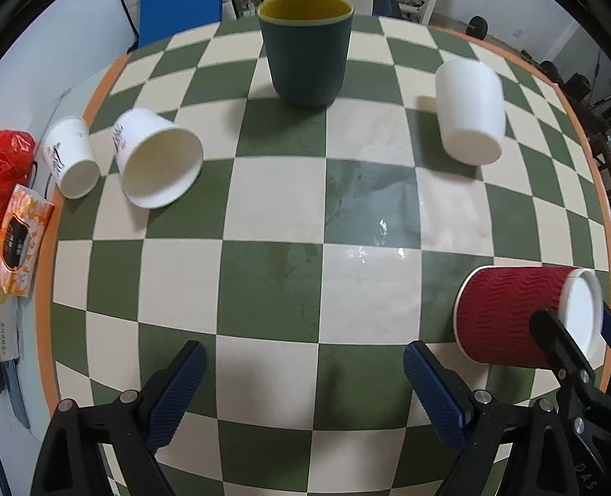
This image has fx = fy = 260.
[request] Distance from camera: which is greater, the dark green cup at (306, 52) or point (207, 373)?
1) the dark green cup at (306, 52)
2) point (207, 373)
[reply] 2)
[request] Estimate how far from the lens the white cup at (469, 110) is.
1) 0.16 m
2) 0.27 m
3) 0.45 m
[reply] 1)
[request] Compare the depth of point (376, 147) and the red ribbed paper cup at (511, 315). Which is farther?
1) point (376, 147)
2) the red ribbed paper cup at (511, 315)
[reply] 1)
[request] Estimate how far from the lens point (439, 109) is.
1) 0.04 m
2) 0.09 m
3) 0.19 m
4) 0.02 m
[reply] 3)
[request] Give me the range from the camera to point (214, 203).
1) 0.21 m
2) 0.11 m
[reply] 1)
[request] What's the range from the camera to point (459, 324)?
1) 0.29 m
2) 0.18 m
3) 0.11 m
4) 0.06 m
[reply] 2)
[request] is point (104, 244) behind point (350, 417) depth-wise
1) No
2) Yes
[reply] 2)
